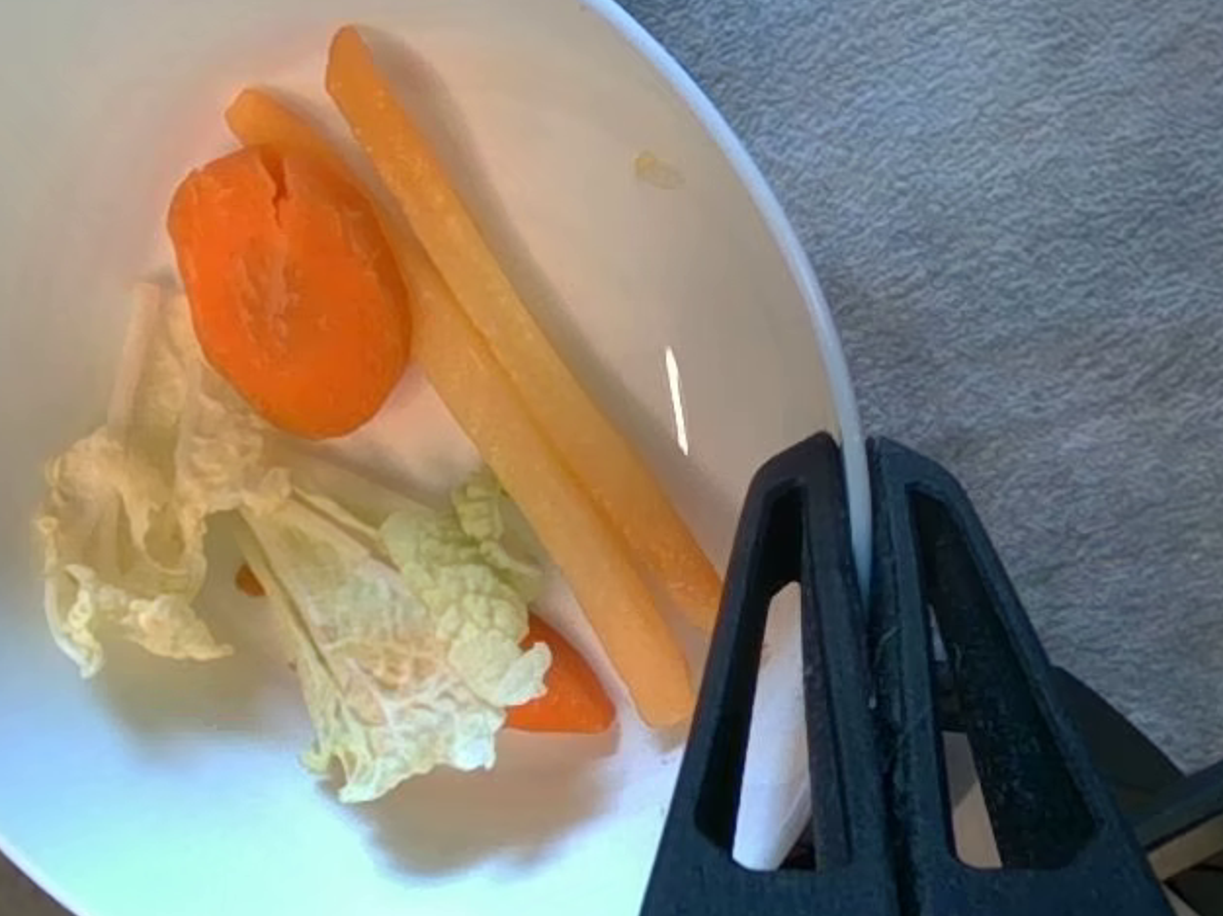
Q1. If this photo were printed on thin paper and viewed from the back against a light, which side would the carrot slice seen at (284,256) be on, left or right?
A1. right

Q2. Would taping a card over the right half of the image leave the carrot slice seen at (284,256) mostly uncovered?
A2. yes

